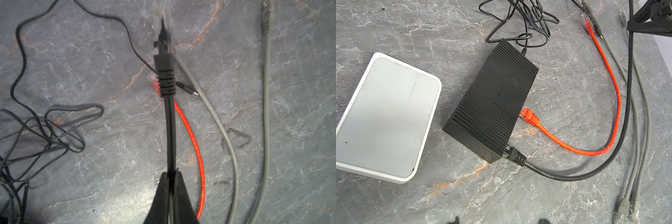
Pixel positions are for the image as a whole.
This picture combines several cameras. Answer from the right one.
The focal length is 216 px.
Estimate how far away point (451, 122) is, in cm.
21.8
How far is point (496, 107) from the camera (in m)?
0.25
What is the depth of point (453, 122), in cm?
21.8
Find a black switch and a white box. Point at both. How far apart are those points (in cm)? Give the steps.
Black switch: pixel (491, 102), depth ≈ 24.8 cm
White box: pixel (385, 119), depth ≈ 19.5 cm
Difference in the image plane ≈ 9.7 cm
Depth difference = 24.8 - 19.5 = 5.3 cm
Distance = √(difference in the image plane² + depth difference²) = √(9.7² + 5.3²) = 11.1 cm
